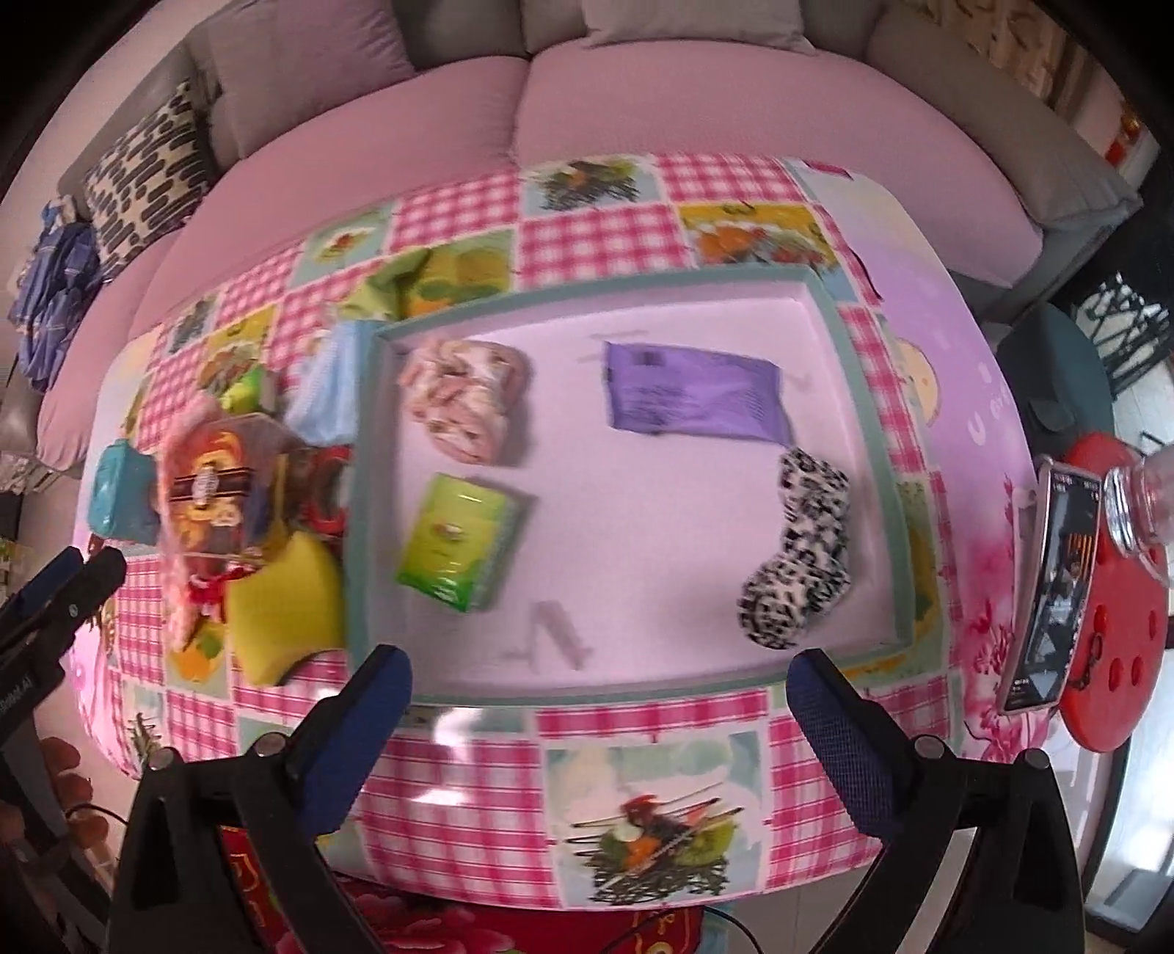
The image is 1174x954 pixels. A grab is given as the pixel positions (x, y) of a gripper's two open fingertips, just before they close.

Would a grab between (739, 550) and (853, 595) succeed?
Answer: Yes

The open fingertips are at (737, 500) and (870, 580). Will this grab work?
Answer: Yes

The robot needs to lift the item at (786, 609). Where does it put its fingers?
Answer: [[747, 539], [855, 575]]

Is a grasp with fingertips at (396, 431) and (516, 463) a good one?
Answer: Yes

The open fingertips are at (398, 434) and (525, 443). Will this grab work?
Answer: Yes

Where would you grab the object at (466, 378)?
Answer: [[401, 406], [531, 366]]

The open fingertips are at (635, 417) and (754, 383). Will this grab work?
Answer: No

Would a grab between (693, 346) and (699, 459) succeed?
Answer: Yes

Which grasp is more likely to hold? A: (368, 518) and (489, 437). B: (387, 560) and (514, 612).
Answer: B

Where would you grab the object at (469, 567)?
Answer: [[401, 589], [528, 500]]

